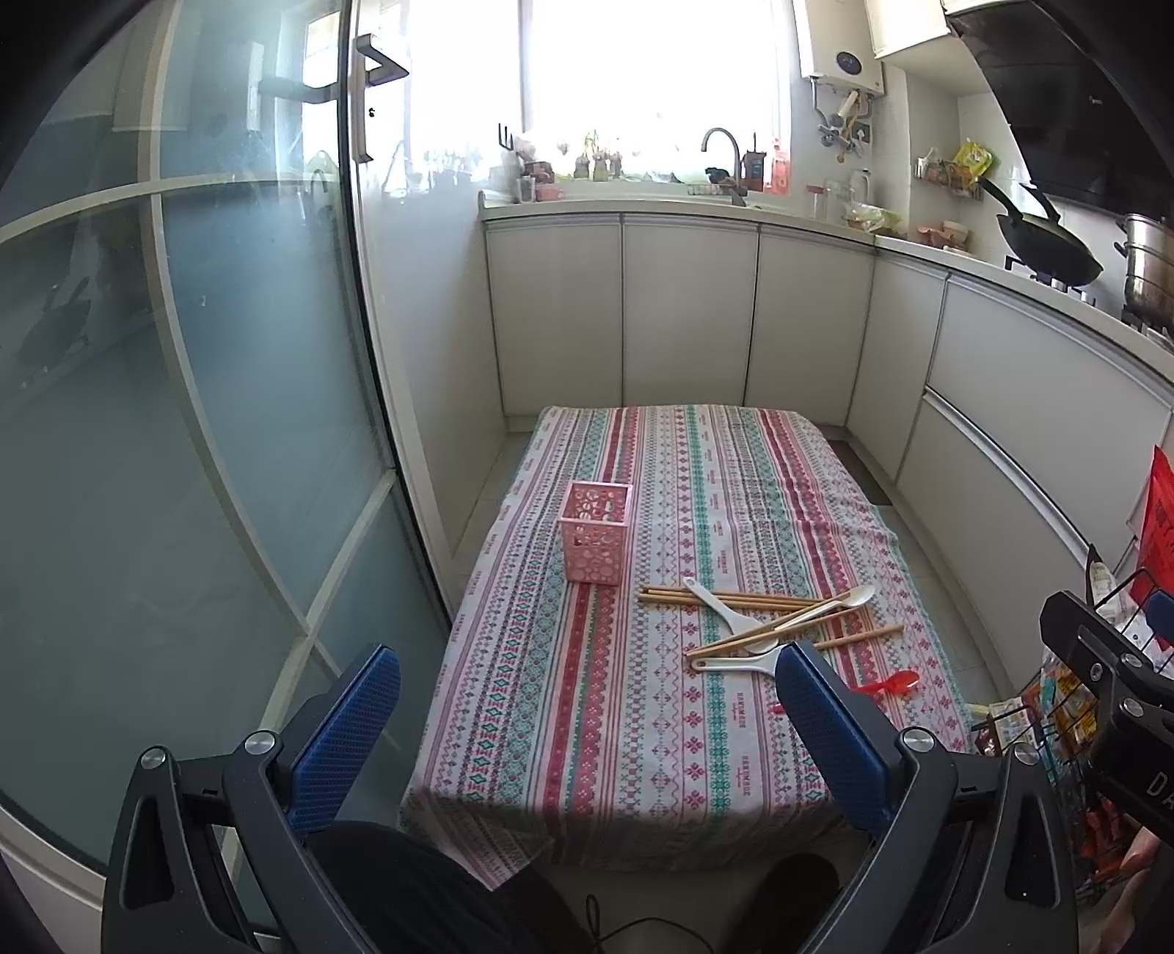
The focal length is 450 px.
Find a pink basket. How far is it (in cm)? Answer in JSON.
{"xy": [588, 528], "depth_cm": 49.2}
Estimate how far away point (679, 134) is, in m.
1.308
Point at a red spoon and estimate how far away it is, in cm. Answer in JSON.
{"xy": [902, 680], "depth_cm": 39.7}
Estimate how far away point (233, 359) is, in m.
0.237
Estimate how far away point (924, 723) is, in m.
0.355
